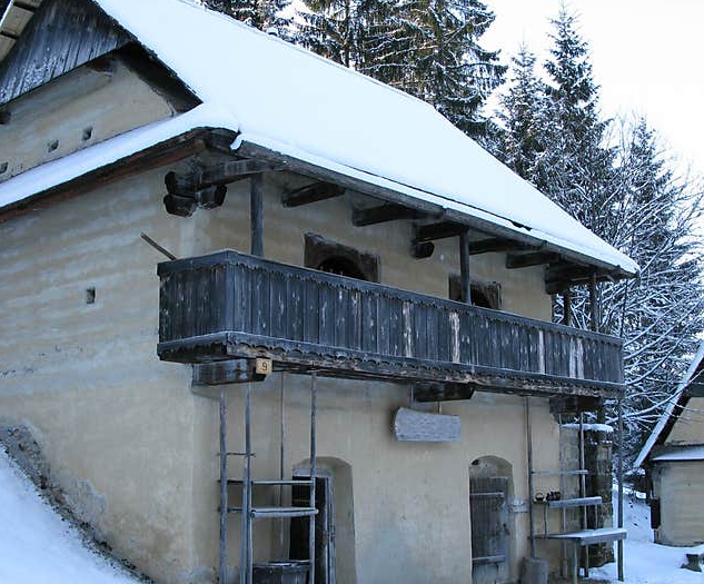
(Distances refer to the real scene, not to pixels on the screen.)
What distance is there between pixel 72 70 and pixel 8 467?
604cm

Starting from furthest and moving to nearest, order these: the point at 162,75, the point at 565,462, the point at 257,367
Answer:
the point at 565,462, the point at 162,75, the point at 257,367

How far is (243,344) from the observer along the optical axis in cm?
1181

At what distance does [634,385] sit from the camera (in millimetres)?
27930

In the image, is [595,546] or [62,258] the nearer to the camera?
[62,258]

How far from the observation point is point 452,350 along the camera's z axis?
49.5 ft

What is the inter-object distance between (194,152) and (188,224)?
4.19 ft

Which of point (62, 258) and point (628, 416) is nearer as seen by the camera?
point (62, 258)

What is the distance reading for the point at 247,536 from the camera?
12.1 m

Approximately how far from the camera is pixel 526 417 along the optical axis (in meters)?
18.8

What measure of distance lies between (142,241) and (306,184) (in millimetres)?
2509

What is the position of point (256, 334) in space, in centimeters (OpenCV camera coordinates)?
(-113, 50, 1200)

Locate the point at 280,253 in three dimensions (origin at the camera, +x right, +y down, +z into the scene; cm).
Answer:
(-100, -54, 1429)

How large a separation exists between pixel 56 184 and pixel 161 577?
5355mm

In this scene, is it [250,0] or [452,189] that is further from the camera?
[250,0]

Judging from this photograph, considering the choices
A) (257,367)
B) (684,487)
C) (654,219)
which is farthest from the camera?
(654,219)

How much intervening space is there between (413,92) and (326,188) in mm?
21240

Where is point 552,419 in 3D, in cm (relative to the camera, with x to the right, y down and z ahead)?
(387, 247, 1944)

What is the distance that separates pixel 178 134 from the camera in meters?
11.9

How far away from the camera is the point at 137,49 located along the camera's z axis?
1482cm

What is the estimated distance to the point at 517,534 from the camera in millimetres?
18141

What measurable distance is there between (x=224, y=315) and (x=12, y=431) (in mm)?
5379

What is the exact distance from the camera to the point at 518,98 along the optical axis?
37335mm
